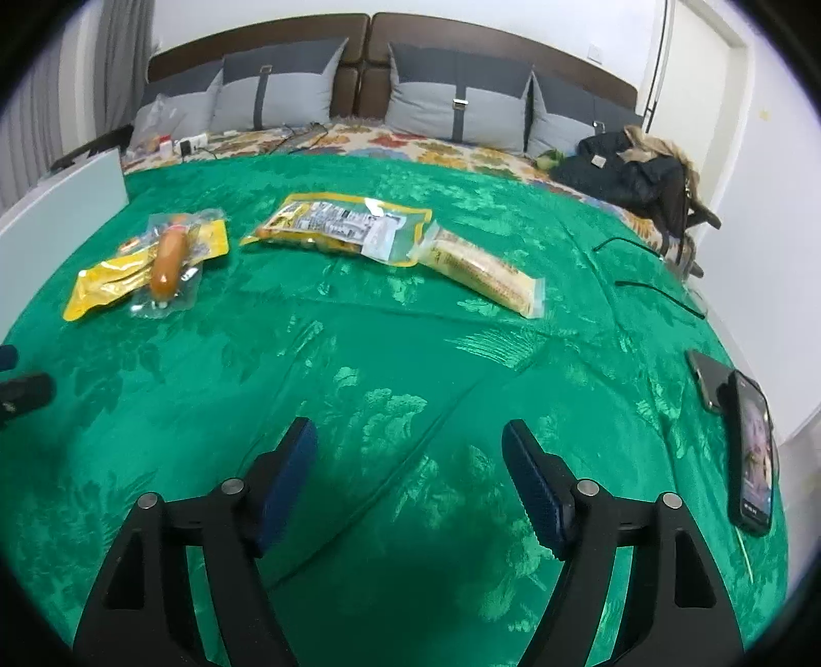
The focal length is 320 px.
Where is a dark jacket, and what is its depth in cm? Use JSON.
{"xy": [630, 164], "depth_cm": 78.8}
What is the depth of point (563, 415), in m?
0.159
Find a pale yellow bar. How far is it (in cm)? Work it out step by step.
Location: (487, 277)
Edges: (474, 291), (493, 255)
Span in the image = sqrt((493 - 474)**2 + (291 - 255)**2) = 41 px
Actual span ~ 2.9 cm
Depth = focal length * actual span / span in the image = 320 * 2.9 / 41 = 22.6 cm
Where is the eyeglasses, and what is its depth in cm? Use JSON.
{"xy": [656, 293], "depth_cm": 28.7}
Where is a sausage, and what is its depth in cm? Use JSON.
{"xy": [167, 265], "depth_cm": 17.3}
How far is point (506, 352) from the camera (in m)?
0.187
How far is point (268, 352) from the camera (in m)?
0.166
